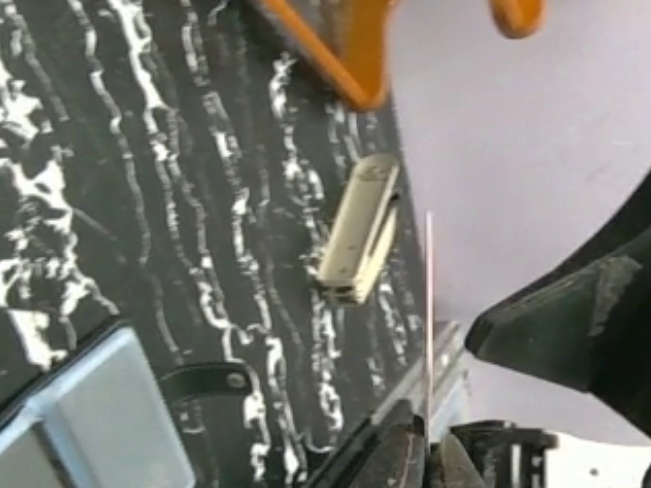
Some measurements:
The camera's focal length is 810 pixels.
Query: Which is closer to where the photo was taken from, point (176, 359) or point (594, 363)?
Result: point (594, 363)
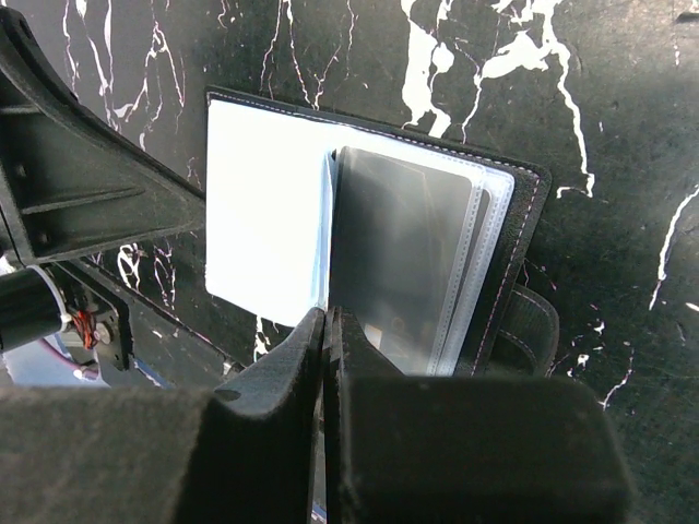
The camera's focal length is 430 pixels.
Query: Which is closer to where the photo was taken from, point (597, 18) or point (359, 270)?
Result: point (597, 18)
